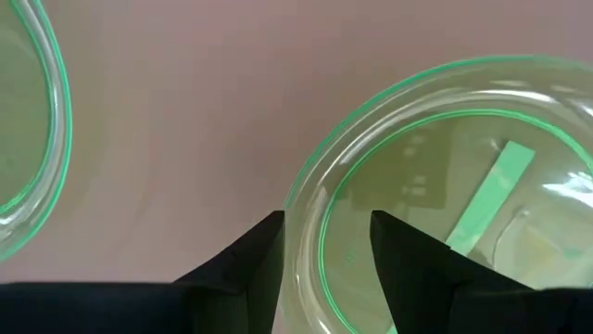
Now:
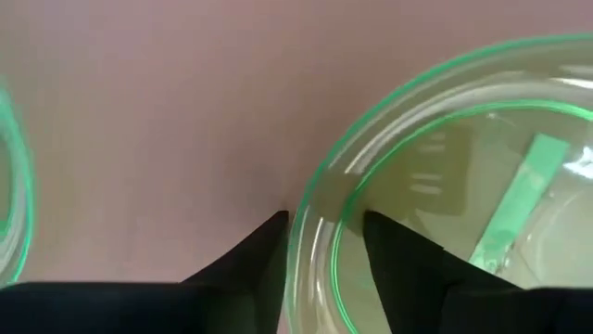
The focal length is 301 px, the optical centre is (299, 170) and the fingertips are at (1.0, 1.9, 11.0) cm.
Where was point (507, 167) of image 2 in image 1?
[480, 167]
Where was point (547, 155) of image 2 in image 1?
[515, 160]
